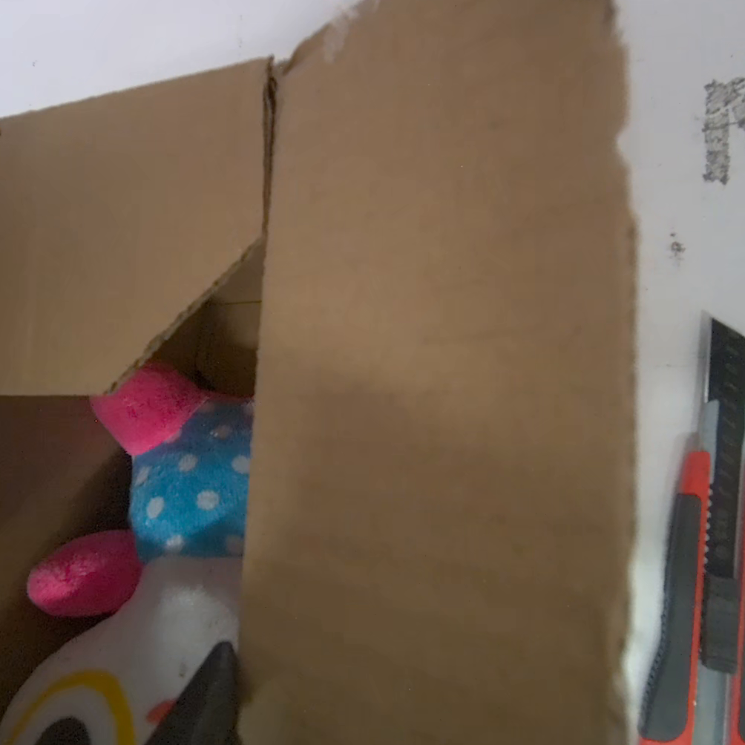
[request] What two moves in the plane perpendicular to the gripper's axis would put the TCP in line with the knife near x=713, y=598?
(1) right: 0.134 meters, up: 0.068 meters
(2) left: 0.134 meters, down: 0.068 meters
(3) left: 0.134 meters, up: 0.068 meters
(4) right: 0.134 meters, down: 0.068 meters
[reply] 4
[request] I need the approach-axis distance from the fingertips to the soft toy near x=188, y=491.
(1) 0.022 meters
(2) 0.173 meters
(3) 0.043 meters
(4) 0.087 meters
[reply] 4
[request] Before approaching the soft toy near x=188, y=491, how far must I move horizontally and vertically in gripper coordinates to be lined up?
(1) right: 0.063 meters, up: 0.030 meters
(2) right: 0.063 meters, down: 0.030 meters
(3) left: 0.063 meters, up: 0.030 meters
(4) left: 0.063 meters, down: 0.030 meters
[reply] 4
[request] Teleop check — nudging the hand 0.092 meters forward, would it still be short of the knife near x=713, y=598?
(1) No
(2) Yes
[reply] 1
